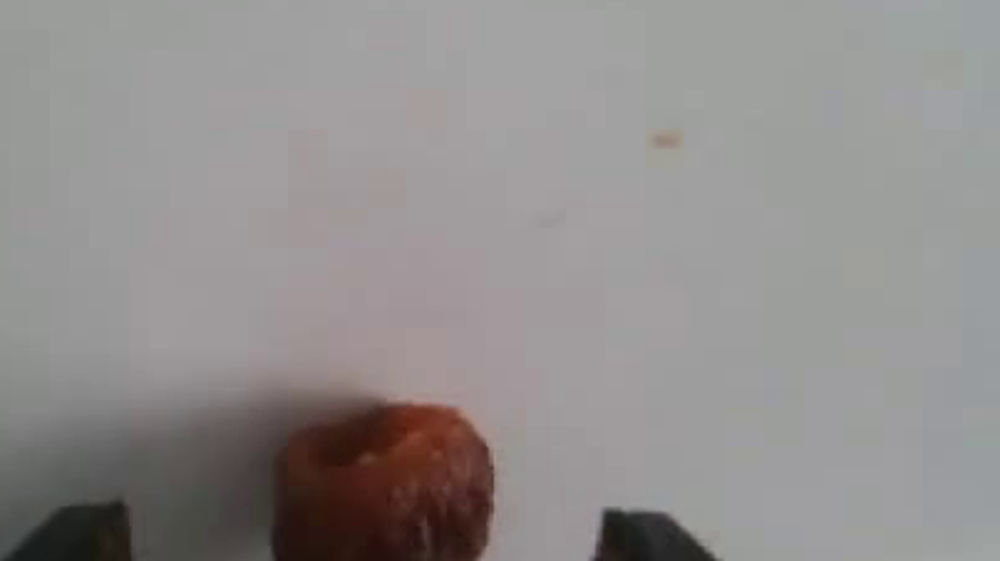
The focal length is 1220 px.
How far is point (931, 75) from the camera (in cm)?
12.9
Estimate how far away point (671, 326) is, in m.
0.136
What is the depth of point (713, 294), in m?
0.136
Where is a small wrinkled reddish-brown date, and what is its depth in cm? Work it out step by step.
Location: (385, 490)
Edges: (276, 518), (490, 518)
Span in the image = 490 - 276 = 214 px
True span ≈ 2.2 cm
Depth = focal length × true span / span in the image = 1220 × 2.2 / 214 = 12.5 cm
